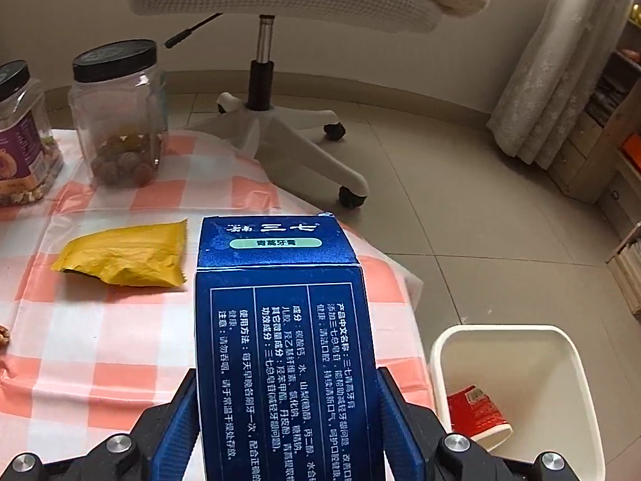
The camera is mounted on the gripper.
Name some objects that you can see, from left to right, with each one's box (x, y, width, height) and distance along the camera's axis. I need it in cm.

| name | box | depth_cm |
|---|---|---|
| yellow snack packet | [52, 221, 134, 66] | 29.1 |
| clear jar black lid | [73, 39, 84, 44] | 24.5 |
| red paper cup | [447, 385, 66, 66] | 39.5 |

